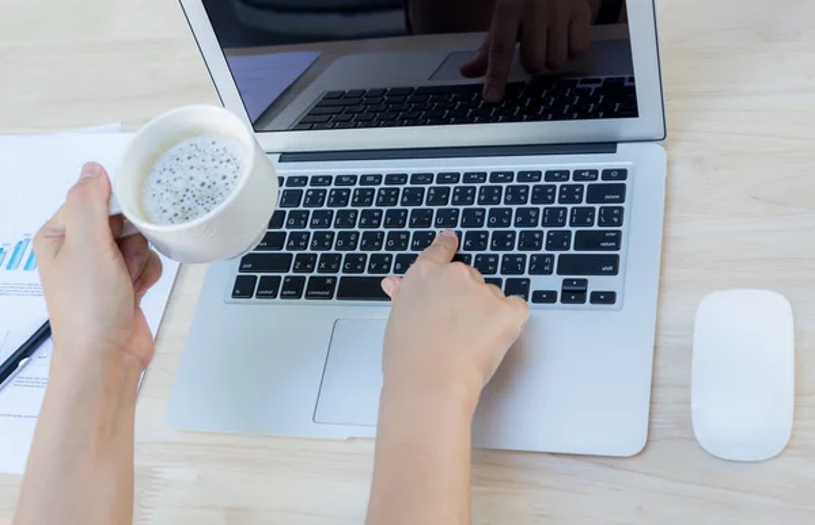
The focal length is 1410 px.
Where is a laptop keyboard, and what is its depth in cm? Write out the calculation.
Location: (406, 219)
Edge pixels: (238, 262), (624, 227)
Size in pixels = √((624 - 238)² + (262 - 227)²) = 388 px
Real size ≈ 27.0 cm
Distance = focal length · real size / size in pixels = 1410 · 27.0 / 388 = 98.1 cm
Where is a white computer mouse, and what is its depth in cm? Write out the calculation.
Location: (743, 375)
Edge pixels: (742, 460), (745, 290)
Size in pixels = √((745 - 742)² + (460 - 290)²) = 170 px
Real size ≈ 10.3 cm
Distance = focal length · real size / size in pixels = 1410 · 10.3 / 170 = 85.4 cm
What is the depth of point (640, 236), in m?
0.94
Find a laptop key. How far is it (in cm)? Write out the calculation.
Location: (587, 265)
Edge pixels: (557, 265), (618, 265)
Size in pixels = 618 - 557 = 61 px
Real size ≈ 4.0 cm
Distance = focal length · real size / size in pixels = 1410 · 4.0 / 61 = 92.5 cm
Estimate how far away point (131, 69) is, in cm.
120.6
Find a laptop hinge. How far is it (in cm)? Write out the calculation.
Location: (451, 153)
Edge pixels: (280, 159), (614, 148)
Size in pixels = √((614 - 280)² + (159 - 148)²) = 334 px
Real size ≈ 24.0 cm
Distance = focal length · real size / size in pixels = 1410 · 24.0 / 334 = 101.3 cm
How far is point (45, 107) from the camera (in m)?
1.21
